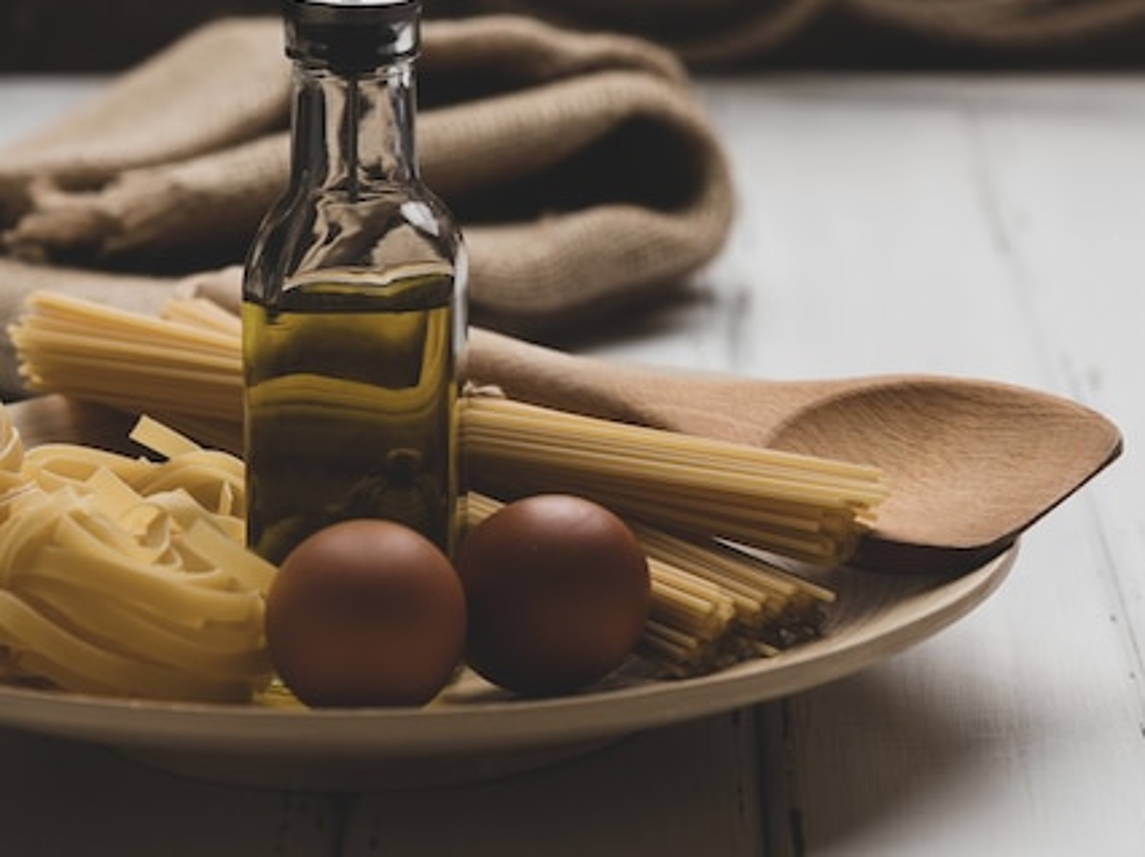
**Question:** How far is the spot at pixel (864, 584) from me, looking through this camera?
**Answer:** 105.0 centimetres from the camera.

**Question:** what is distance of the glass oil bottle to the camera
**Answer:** It's roughly 99.6 centimetres from the lens.

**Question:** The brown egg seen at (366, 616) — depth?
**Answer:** It's about 94.3 centimetres away.

